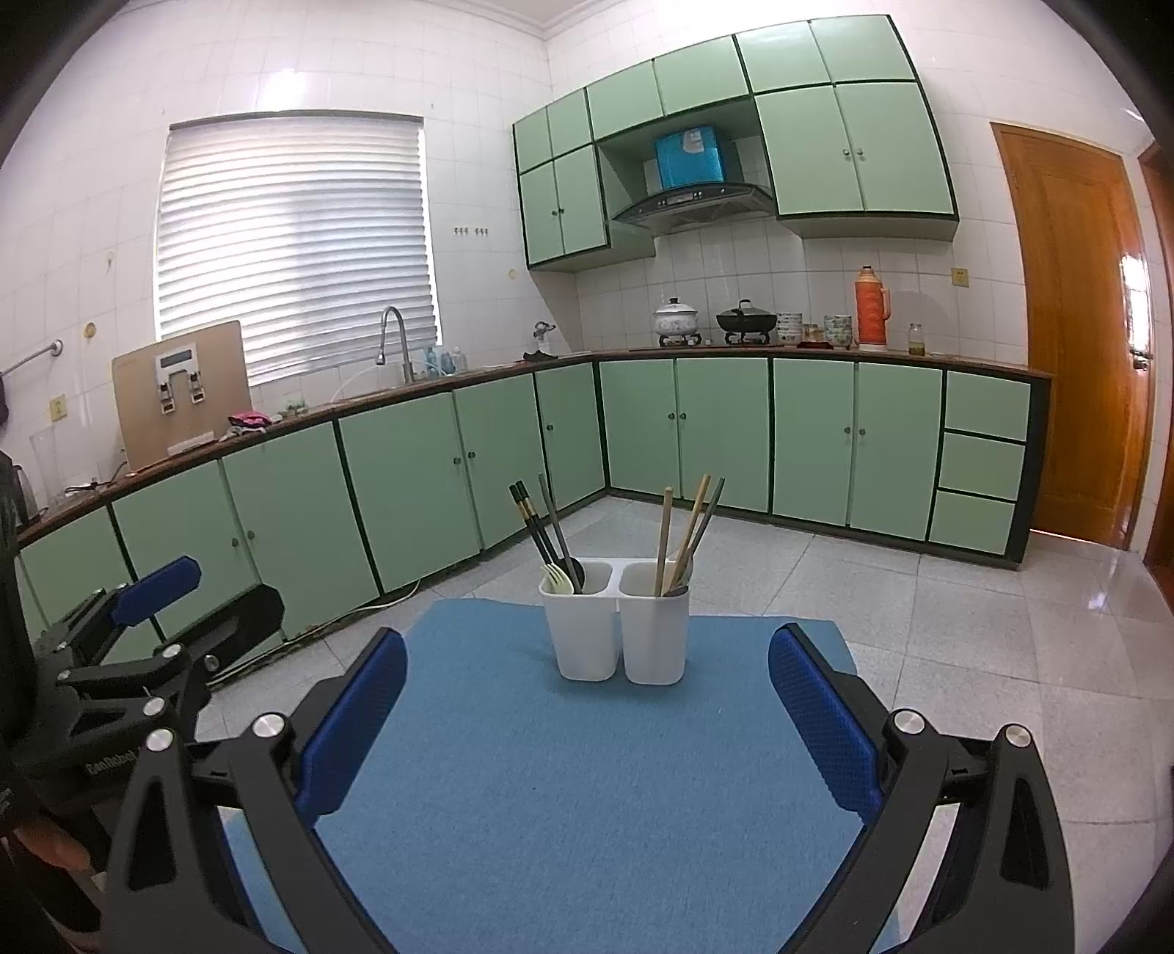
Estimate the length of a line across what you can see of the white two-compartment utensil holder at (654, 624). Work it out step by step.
Physical size ≈ 14.3 cm
Edges: (547, 618), (688, 623)
Apparent size = sqrt((688 - 547)^2 + (623 - 618)^2) = 141 px
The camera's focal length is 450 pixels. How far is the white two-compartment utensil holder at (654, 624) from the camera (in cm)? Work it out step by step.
Distance from the camera = focal length * physical size / apparent size = 450 * 14.3 / 141 = 45.6 cm
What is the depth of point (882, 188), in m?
1.14
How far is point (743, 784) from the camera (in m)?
0.32
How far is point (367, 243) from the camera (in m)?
1.74
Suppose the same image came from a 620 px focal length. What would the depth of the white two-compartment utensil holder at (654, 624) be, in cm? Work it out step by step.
Distance from the camera = focal length * physical size / apparent size = 620 * 14.3 / 141 = 62.9 cm
